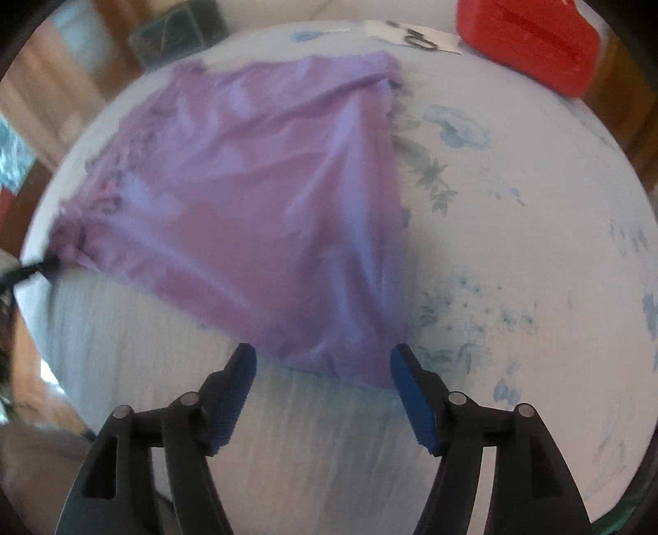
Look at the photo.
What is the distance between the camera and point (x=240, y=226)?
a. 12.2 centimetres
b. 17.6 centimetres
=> b. 17.6 centimetres
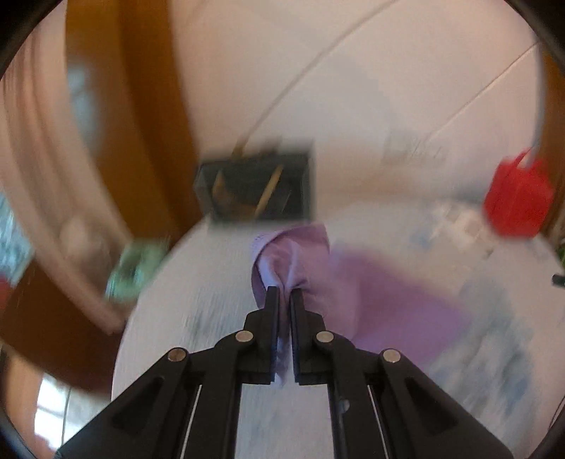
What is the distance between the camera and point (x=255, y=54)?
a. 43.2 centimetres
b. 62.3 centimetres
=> a. 43.2 centimetres
